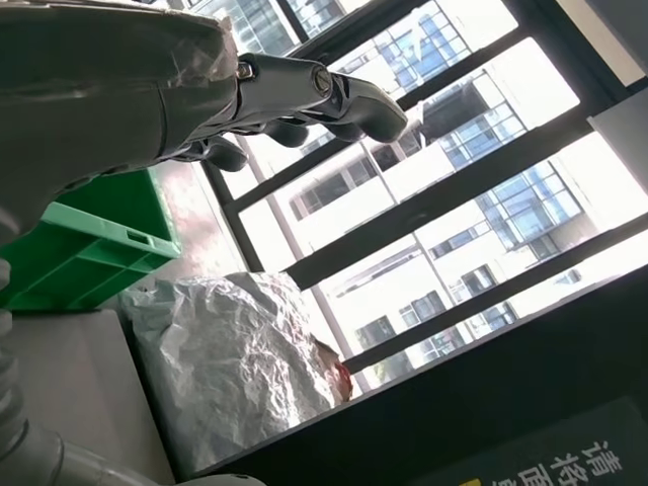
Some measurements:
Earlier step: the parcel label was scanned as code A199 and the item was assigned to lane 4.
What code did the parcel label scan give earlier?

A199

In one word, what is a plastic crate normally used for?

Storage

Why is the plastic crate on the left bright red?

It isn't red; it's green.

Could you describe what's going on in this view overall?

A dark robotic hand reaches in from the left, above a plastic crate and a crumpled, shiny silvery package. Behind them, dark-framed windows look out on bright buildings, and the whole view is tilted. A dark panel with some Chinese characters fills the lower right corner.

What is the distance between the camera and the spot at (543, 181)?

Roughly 260 cm from the viewpoint.

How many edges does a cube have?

Twelve edges

